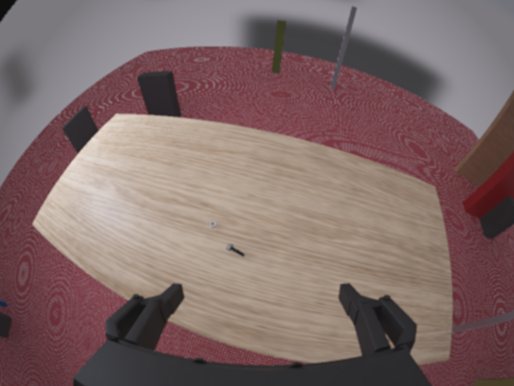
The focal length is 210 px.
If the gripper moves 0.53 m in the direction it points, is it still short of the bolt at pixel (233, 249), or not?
No

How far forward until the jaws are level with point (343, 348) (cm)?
15.4

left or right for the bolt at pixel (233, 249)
left

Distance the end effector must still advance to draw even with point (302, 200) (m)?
0.364

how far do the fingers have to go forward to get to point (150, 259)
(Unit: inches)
9.2

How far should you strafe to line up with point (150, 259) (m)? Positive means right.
-0.246

